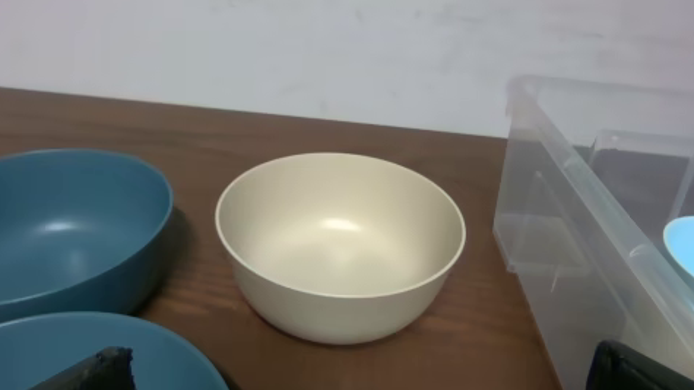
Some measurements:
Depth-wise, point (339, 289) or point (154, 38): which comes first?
Point (339, 289)
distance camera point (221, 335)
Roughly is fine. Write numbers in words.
Twelve inches
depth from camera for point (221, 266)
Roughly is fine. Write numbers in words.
Fourteen inches
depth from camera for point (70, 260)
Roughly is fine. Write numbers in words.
Thirteen inches
